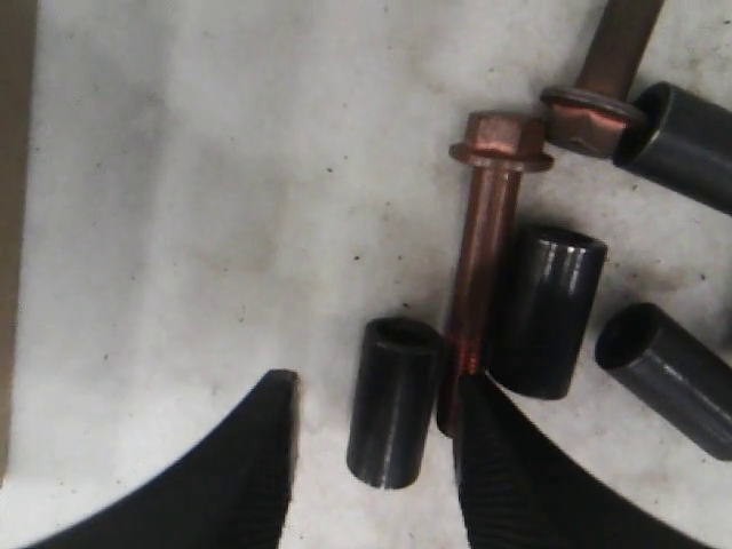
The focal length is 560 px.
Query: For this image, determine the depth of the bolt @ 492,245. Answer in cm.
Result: 11.6 centimeters
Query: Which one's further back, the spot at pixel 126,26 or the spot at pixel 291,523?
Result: the spot at pixel 291,523
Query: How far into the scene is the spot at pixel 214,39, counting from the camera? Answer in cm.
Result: 11.9 centimeters
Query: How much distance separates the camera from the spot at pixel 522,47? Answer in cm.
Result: 11.7 centimeters
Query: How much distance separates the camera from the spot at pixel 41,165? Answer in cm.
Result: 12.8 centimeters
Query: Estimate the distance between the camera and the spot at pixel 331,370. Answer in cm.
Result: 13.8 centimeters
